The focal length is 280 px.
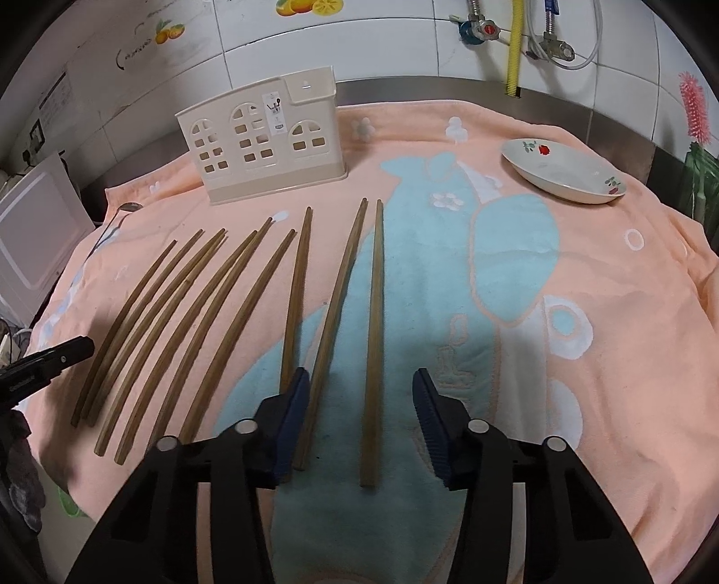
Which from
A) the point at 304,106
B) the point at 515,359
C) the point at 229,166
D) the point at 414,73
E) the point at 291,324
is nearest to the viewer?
the point at 515,359

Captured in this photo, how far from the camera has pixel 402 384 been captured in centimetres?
13.9

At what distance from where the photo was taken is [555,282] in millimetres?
167

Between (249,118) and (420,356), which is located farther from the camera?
(249,118)

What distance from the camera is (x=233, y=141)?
0.255 m

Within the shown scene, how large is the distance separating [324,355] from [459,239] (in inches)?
5.57

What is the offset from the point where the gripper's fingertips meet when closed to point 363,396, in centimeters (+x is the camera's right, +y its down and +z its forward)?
(0.1, 1.0, 0.8)

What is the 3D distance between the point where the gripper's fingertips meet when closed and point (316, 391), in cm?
2.7

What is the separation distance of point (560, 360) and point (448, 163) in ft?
0.962

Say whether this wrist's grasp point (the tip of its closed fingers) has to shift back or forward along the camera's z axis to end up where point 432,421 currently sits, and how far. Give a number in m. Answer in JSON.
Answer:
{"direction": "back", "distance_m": 0.044}

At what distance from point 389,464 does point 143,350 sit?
19.7cm

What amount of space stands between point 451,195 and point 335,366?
0.216 metres

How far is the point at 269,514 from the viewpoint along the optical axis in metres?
0.100

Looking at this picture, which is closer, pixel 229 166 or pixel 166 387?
pixel 166 387

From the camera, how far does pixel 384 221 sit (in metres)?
0.239

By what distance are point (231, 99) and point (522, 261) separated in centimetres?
32.5

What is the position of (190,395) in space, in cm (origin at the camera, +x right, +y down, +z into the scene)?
(-10.7, 5.7, 14.6)

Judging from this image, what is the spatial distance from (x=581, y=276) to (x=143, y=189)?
690 millimetres

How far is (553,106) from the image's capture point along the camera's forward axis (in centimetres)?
28.5

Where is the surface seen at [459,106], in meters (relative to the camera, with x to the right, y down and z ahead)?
(0.151, -0.299, 0.317)

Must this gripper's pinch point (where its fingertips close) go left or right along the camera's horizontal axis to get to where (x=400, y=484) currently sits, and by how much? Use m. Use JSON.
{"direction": "right", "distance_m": 0.018}

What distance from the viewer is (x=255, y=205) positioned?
11.69 inches

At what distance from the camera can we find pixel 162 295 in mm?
207

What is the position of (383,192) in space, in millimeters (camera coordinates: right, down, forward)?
(26, -119, 276)

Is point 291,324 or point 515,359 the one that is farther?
point 291,324

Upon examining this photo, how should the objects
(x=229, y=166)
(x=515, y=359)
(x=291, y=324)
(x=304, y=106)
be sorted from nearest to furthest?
(x=515, y=359) → (x=291, y=324) → (x=304, y=106) → (x=229, y=166)

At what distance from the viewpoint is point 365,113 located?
0.339m
